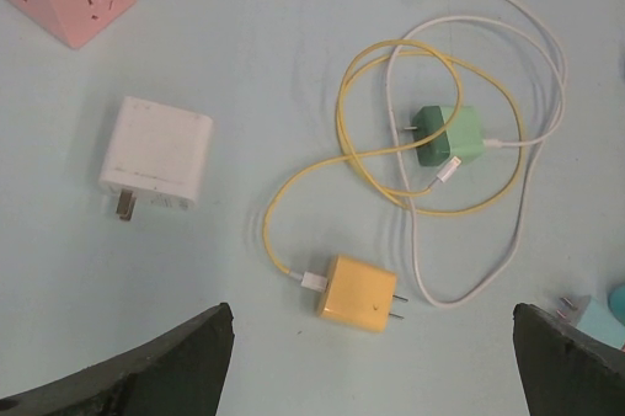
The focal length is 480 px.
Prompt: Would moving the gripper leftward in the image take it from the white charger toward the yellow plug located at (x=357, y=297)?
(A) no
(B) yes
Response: A

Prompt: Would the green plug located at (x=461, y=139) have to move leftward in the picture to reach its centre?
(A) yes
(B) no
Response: A

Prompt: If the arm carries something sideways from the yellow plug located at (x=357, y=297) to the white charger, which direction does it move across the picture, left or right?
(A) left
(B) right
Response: A

